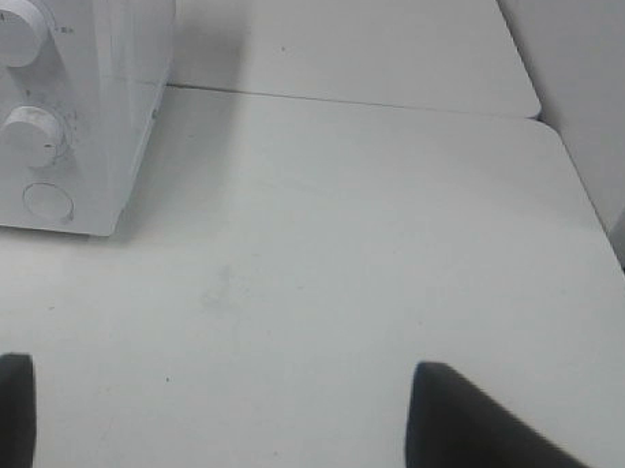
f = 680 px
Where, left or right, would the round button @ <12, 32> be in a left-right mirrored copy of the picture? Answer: Right
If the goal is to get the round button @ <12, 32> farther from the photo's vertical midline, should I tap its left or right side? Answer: Right
